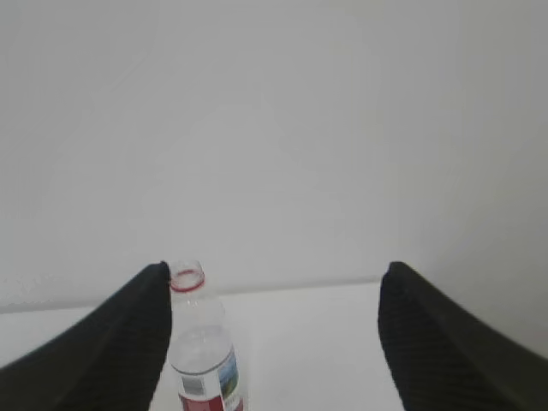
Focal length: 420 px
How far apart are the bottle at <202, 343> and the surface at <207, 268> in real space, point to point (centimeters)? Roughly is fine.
29

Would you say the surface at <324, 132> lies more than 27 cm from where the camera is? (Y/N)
Y

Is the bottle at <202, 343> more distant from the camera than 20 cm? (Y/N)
Y

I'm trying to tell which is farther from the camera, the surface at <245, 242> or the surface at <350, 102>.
surface at <245, 242>

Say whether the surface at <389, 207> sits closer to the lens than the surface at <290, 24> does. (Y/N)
N

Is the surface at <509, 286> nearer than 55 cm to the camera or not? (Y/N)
N

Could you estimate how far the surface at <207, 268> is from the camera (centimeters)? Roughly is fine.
68

